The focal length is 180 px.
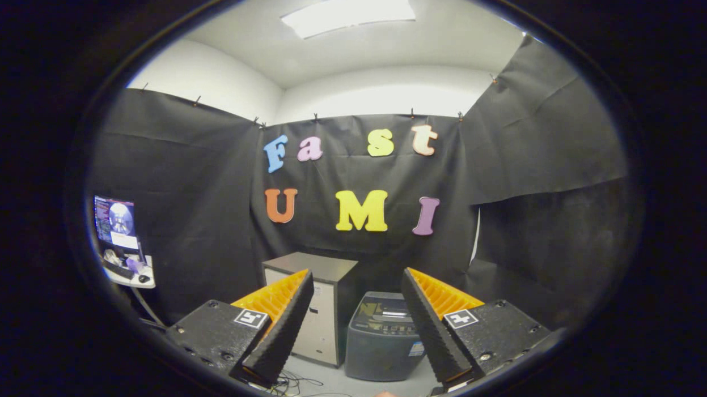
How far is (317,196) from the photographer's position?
1356 millimetres

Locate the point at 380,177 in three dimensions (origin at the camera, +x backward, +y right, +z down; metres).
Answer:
(-1.219, 0.183, -0.163)

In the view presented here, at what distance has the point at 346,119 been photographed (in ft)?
4.39

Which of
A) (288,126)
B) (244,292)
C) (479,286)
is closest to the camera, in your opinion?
(479,286)

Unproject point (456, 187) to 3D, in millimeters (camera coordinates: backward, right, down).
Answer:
(-1066, 673, -89)

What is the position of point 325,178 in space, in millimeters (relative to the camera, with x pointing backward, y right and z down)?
(-1337, -210, -168)

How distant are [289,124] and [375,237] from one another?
52.89 inches

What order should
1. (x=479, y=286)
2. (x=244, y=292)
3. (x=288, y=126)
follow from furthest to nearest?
1. (x=288, y=126)
2. (x=244, y=292)
3. (x=479, y=286)

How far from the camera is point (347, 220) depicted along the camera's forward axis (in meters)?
1.26

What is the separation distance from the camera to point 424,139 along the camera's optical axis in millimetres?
1144

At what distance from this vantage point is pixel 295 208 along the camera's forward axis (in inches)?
54.84

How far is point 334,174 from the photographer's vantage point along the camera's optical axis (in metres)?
1.32

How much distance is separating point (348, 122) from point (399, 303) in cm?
148.2

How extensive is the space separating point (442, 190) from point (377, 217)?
1.589 feet

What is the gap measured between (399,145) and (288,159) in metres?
0.90

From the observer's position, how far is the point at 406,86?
1388 mm

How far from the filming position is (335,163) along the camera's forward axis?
132.2 centimetres

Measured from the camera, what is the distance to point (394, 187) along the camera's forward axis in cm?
117.9

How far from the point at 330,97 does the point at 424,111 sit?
1.04 metres

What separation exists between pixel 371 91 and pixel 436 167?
113.4cm

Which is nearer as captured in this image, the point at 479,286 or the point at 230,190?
the point at 479,286

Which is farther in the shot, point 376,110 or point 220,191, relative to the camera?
point 376,110

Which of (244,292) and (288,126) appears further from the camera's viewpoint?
(288,126)
